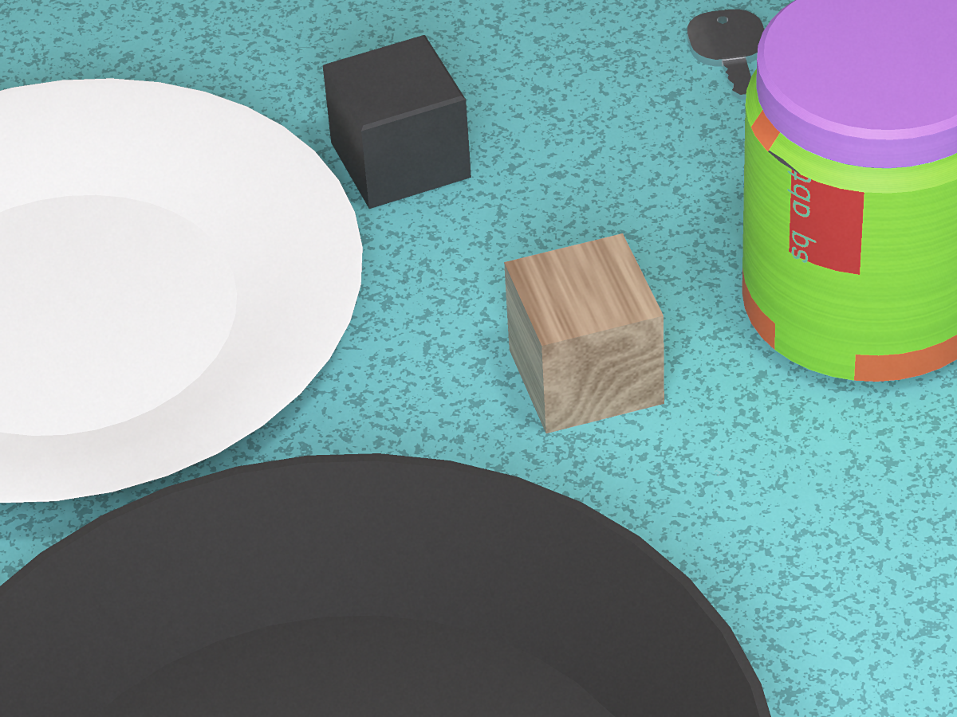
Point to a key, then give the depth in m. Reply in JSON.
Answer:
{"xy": [726, 44], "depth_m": 1.080}

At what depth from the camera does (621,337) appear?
0.937m

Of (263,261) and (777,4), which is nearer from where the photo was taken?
(263,261)

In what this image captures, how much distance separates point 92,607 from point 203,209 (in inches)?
7.56

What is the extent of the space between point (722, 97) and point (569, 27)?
66mm

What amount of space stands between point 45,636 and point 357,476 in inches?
3.95

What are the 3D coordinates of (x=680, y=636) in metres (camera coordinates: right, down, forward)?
(0.056, 0.077, 0.853)

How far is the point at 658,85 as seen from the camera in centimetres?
107.1

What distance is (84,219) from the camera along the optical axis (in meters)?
1.031

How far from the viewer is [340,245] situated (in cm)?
99.5

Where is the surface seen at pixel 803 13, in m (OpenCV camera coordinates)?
(0.098, -0.104, 0.930)

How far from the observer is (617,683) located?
34.32 inches

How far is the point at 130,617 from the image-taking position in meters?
0.887

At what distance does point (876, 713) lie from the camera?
87.5cm

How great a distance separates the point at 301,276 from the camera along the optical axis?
0.994m

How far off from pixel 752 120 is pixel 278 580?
0.198 m

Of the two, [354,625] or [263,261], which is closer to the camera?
[354,625]

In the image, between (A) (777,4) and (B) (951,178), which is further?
(A) (777,4)
